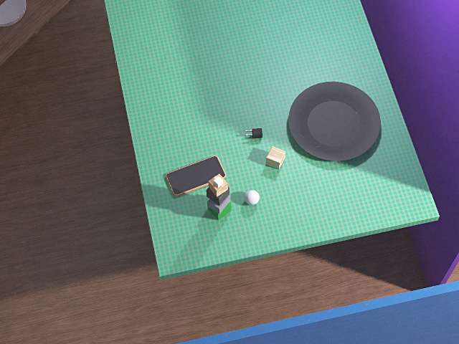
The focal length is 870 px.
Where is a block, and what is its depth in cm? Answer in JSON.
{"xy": [275, 158], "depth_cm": 237.5}
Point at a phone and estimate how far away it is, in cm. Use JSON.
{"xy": [194, 175], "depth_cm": 238.9}
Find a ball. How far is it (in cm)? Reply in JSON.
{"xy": [252, 197], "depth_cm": 232.4}
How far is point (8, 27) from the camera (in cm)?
351.4
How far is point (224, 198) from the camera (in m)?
2.264
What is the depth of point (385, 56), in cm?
294.4
